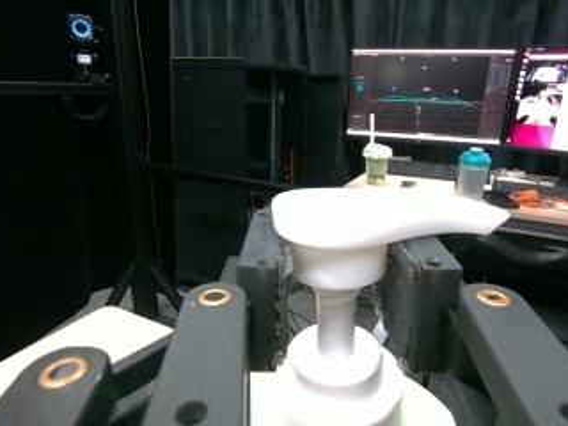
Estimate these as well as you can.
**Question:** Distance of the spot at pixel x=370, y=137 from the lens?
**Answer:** 159.6 centimetres

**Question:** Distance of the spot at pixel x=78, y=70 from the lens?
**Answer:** 137.2 centimetres

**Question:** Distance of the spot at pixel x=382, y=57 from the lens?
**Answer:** 150.0 centimetres

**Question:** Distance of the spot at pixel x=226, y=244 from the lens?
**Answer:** 184.0 centimetres

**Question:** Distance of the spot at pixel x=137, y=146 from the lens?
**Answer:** 152.2 centimetres

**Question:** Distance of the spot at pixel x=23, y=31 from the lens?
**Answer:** 121.8 centimetres

